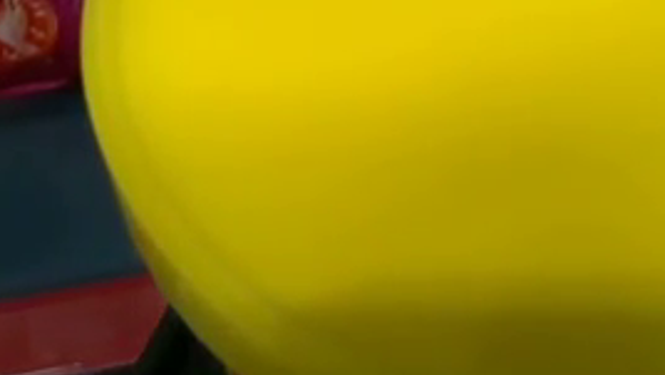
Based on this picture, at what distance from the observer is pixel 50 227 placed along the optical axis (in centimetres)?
40.7

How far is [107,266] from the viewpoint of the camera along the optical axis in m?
0.38

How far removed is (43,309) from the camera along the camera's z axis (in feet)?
1.22

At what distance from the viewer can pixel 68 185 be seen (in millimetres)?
435

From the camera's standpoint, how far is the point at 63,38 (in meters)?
0.48

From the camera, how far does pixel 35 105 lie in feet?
1.65
